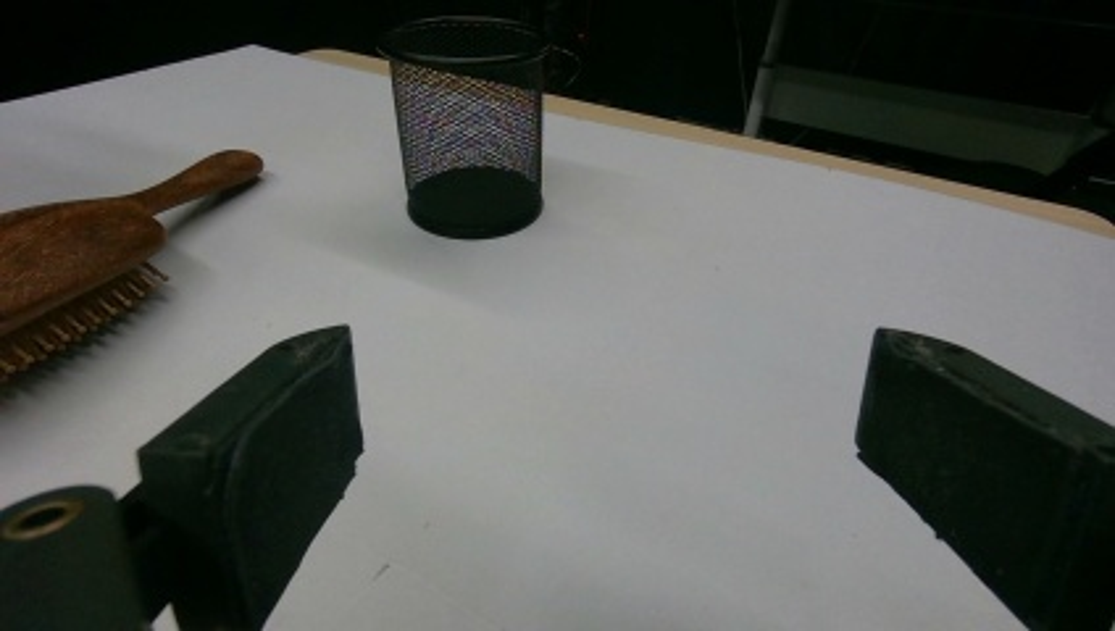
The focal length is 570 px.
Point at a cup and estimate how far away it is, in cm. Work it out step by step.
Location: (472, 124)
Opposite edges: (398, 127), (540, 127)
Span in pixels = 540 − 398 = 142 px
True span ≈ 7.5 cm
Distance = focal length × true span / span in pixels = 570 × 7.5 / 142 = 30.1 cm
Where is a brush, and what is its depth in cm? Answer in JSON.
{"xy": [80, 248], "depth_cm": 23.5}
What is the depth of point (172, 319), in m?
0.264
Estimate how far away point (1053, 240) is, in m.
0.344
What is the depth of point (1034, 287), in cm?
30.5
